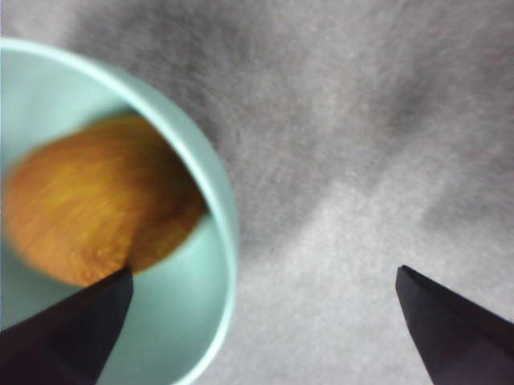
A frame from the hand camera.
Q: In the image, is the orange-brown speckled golden fruit down or up with respect to the bowl at (58, 91)?
a) up b) down
A: b) down
Q: Is the gripper to the right or left of the orange-brown speckled golden fruit in the image?
a) left b) right
A: b) right
Q: To line up with the bowl at (58, 91), should the gripper slide right or left?
a) left b) right
A: a) left
